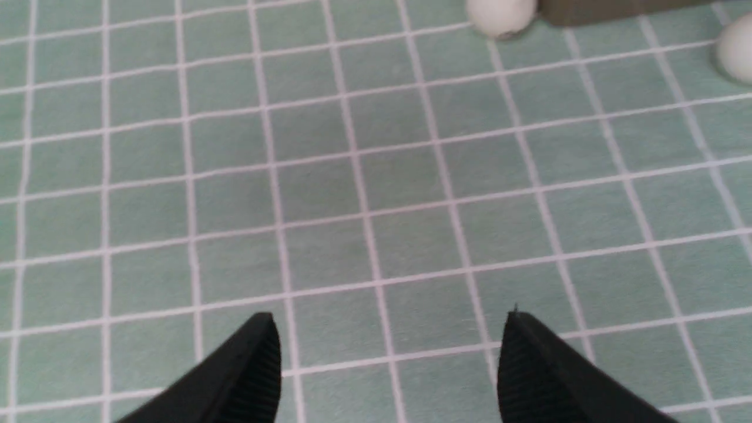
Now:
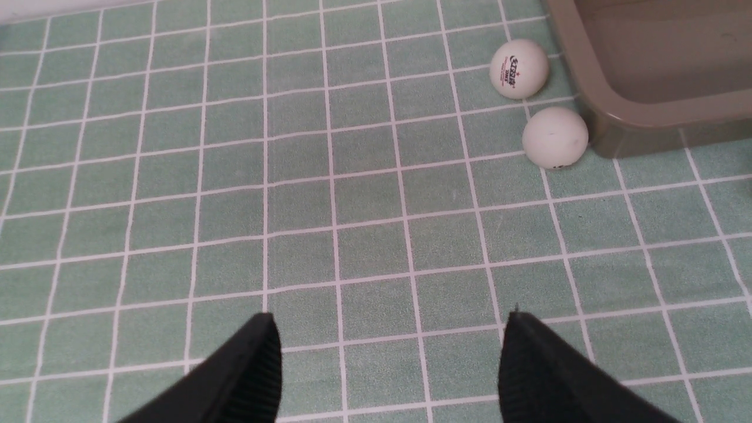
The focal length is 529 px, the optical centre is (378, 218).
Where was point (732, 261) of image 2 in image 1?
[690, 129]
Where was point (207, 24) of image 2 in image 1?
out of view
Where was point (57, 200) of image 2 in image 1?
out of view
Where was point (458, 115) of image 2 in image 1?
out of view
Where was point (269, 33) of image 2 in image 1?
out of view
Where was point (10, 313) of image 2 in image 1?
out of view
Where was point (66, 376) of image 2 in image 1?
out of view
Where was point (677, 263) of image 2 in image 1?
[633, 133]
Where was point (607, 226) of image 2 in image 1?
[559, 98]
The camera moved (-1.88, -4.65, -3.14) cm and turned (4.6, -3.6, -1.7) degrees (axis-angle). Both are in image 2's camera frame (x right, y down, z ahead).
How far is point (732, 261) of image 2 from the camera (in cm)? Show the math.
Same point in image 1: (690, 129)
Lens distortion: small
Corrected for the turn = (690, 129) rotated by (-4.6, 3.6, 1.7) degrees = (735, 180)
Parallax in y = 180 - 261 = -81 px
Pixels from centre = 180 - 218 = -38 px
Depth = (focal length * move down - pixels from centre * move ahead) / parallax = (529 * (-4.65) - (-38) * (-3.14)) / (-81) = (-2459.85 - 119.32) / (-81) = -2579.17 / (-81) = 31.8 cm
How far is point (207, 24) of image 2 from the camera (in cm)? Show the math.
Same point in image 1: out of view, so can't triangulate
Estimated depth: about 44.4 cm
